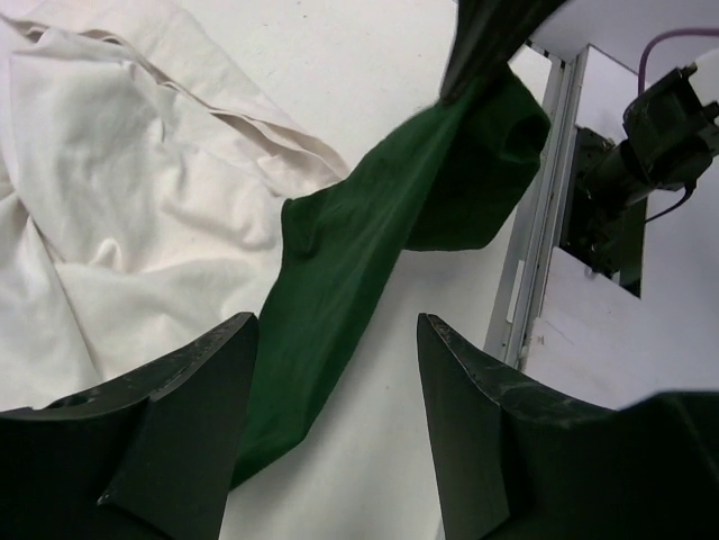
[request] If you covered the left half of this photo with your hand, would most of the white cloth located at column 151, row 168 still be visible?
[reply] no
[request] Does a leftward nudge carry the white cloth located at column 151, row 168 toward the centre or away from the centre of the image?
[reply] away from the centre
